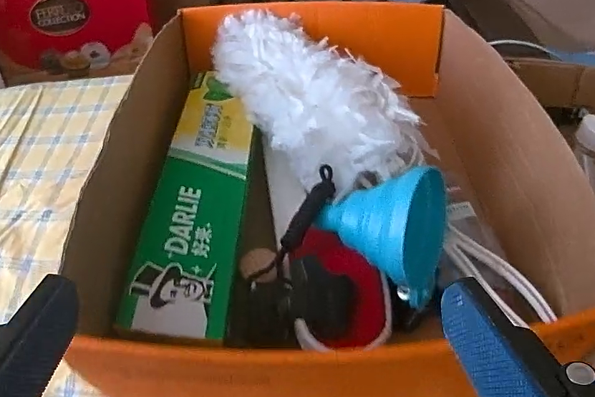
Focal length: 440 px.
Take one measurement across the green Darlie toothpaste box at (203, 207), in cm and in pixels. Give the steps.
Physical size ≈ 5.7 cm
Endpoints: (150, 199), (243, 214)
Size in the image = sqrt((243 - 150)^2 + (214 - 199)^2) = 94 px
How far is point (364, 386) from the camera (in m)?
0.153
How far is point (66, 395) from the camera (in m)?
0.203
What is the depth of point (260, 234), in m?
0.269
